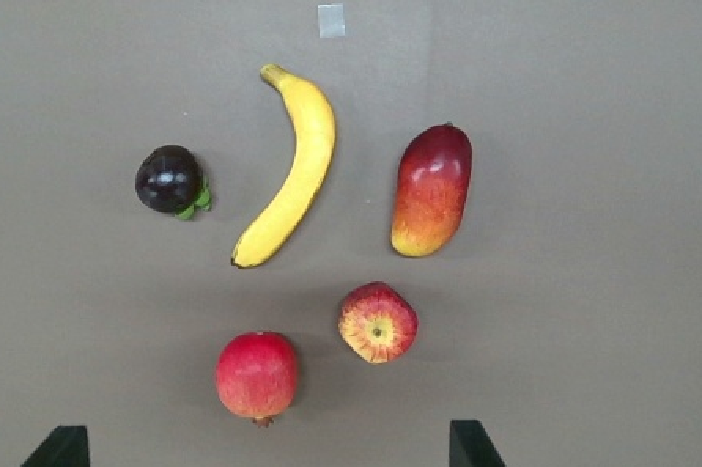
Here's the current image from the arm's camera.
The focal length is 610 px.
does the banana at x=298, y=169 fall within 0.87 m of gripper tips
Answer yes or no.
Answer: yes
